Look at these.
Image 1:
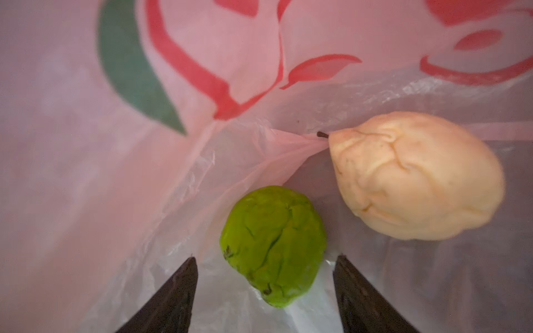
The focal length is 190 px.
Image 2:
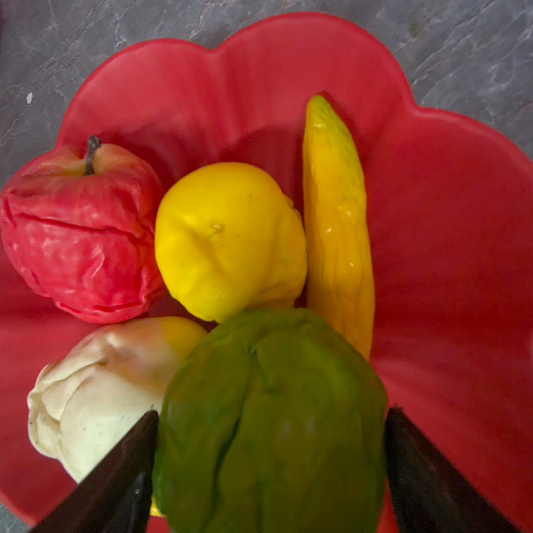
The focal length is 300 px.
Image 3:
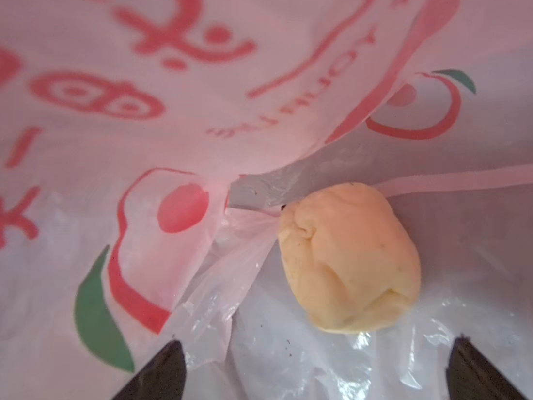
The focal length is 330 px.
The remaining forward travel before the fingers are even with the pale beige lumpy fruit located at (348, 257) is 6.3 centimeters.
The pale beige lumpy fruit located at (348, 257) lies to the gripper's right.
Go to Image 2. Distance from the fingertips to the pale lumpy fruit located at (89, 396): 6.9 centimeters.
